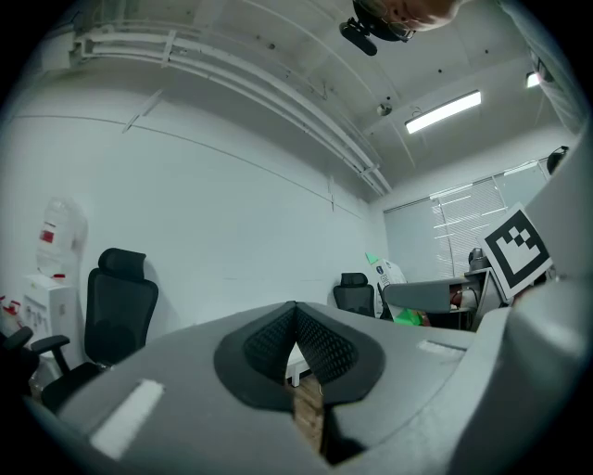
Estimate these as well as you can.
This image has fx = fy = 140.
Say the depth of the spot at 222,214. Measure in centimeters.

103.6 centimeters

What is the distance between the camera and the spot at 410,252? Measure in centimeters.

218.2 centimeters

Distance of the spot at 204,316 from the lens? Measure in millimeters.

787 millimeters

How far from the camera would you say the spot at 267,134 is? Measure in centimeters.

152.8 centimeters

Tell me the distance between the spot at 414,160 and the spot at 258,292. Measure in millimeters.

3726 millimeters

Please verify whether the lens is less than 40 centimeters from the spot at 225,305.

No

